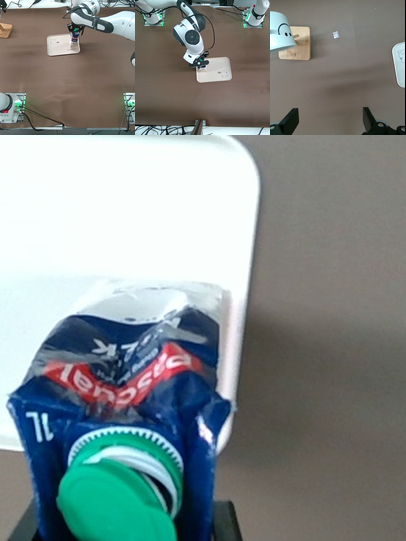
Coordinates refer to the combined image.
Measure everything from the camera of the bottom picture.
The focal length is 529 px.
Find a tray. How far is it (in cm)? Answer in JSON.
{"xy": [3, 188], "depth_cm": 33.4}
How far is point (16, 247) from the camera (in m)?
0.34
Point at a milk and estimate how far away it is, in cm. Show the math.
Location: (125, 418)
Edges: (31, 473), (215, 468)
Span in the image = √((215 − 31)² + (473 − 468)²) = 184 px
True span ≈ 4.7 cm
Distance = focal length × true span / span in the image = 529 × 4.7 / 184 = 13.5 cm
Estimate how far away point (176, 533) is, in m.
0.14
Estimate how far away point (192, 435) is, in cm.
13.1
